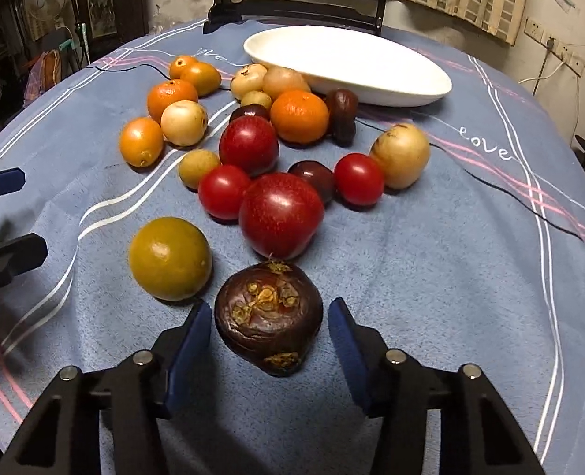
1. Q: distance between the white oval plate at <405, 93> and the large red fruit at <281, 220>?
7.1 inches
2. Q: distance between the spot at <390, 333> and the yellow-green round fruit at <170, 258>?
4.1 inches
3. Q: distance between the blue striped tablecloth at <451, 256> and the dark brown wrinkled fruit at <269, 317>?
4.5 inches
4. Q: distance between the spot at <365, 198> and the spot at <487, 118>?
10.6 inches
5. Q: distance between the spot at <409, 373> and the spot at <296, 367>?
2.0 inches
